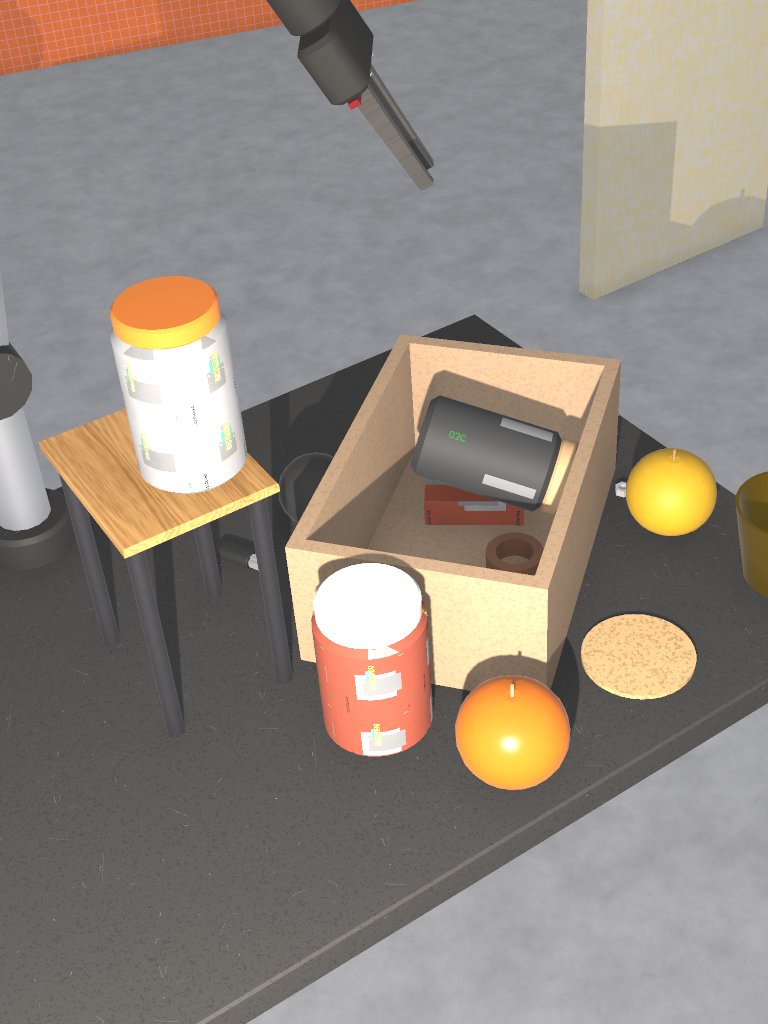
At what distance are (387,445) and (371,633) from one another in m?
0.308

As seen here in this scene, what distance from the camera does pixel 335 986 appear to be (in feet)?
5.428

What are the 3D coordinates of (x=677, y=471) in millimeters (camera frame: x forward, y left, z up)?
(1171, -245, 34)

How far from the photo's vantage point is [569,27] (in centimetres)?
390.4

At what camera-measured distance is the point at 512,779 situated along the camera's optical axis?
0.975 metres

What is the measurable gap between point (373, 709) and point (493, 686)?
0.287ft

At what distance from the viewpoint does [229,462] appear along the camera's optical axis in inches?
38.12

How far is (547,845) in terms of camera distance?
5.873ft

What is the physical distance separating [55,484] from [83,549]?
1398 millimetres

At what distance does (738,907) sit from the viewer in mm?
1703

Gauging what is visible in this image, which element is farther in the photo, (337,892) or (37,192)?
(37,192)

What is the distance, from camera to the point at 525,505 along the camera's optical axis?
3.874ft

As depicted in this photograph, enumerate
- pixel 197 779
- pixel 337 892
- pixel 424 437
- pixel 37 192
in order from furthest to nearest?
1. pixel 37 192
2. pixel 424 437
3. pixel 197 779
4. pixel 337 892

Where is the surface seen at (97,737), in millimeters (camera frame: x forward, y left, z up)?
(1076, 220, -173)

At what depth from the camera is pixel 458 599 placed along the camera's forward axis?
1030 mm

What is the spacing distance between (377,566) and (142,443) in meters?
0.191

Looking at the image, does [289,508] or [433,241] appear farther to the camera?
[433,241]

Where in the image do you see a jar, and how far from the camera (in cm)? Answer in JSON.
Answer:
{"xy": [178, 383], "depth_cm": 91.0}
